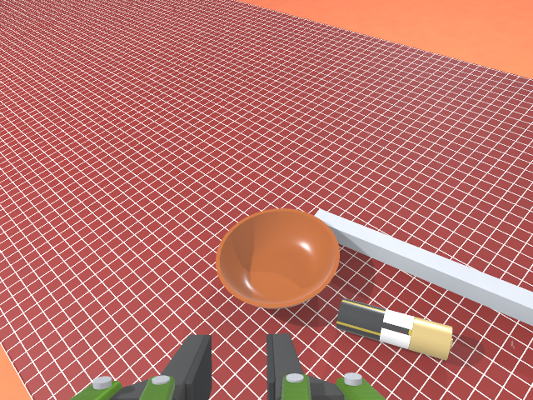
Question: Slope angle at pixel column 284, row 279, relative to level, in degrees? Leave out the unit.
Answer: 0

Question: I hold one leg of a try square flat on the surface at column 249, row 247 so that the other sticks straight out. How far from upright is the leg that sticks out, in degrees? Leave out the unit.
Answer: 41

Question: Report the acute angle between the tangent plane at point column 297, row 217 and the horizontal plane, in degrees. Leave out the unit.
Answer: 63

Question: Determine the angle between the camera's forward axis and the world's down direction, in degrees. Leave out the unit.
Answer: 46

